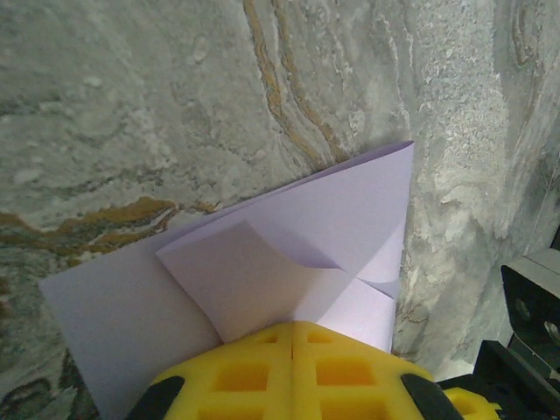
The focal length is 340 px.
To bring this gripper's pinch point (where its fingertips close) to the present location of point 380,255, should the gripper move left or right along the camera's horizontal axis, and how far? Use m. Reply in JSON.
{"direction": "right", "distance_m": 0.030}

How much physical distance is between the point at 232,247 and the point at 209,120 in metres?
0.026

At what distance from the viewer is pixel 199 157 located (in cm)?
6.1

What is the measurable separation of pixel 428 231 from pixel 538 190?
17.1cm

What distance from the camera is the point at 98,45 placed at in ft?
0.153

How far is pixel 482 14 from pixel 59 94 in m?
0.132

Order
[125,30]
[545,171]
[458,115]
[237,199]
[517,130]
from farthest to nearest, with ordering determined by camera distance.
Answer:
1. [545,171]
2. [517,130]
3. [458,115]
4. [237,199]
5. [125,30]

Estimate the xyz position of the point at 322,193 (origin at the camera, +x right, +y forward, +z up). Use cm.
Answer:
(0.9, 8.5, 0.4)

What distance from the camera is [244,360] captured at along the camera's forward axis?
70 millimetres

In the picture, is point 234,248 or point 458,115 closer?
point 234,248

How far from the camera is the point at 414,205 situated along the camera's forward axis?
0.122 m

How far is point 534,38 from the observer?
0.156 meters

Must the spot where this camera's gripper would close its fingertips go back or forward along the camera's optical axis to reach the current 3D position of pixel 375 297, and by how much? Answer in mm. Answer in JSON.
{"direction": "forward", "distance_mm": 26}

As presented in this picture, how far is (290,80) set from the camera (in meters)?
0.070

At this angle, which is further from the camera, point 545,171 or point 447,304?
point 545,171

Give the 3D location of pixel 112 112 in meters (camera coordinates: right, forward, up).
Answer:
(-0.025, 0.050, 0.014)

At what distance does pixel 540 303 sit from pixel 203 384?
0.141 meters

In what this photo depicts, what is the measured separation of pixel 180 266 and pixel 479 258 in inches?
7.36

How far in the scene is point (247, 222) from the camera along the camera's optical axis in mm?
72

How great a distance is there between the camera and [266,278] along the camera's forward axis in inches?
3.15

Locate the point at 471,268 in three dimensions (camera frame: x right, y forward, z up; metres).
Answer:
(0.105, 0.191, -0.032)

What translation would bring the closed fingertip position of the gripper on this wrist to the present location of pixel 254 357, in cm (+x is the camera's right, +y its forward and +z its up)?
(-0.8, -2.2, 0.5)

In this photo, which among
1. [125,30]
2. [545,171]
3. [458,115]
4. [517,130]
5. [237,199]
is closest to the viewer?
[125,30]

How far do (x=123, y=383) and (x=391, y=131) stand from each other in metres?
0.090

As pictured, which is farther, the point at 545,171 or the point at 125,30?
the point at 545,171

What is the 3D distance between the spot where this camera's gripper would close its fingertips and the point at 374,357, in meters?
0.030

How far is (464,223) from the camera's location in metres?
0.163
